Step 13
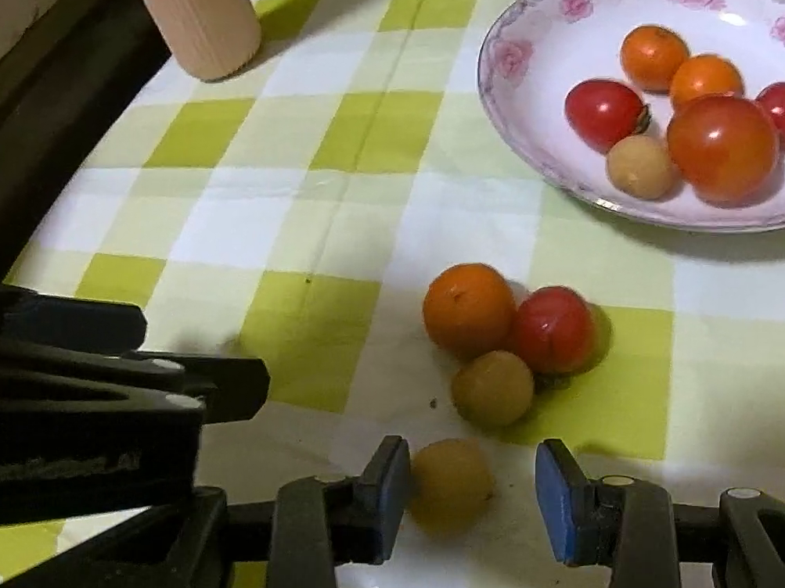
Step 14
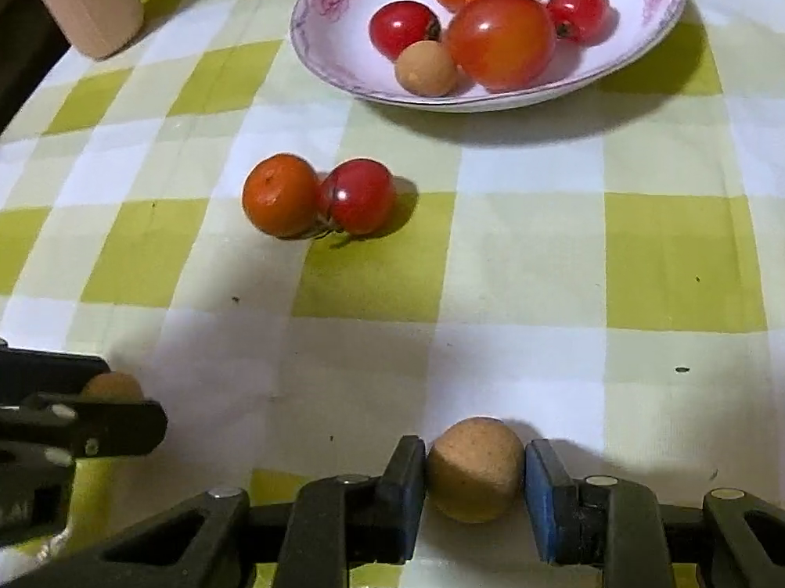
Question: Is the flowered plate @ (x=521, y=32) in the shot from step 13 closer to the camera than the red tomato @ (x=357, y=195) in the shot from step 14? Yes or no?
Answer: No.

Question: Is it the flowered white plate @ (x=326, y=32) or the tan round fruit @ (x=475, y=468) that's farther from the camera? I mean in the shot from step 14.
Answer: The flowered white plate.

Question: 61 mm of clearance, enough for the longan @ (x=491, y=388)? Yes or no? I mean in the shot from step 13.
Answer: Yes.

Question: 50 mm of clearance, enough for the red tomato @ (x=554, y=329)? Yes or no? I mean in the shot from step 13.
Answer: Yes.

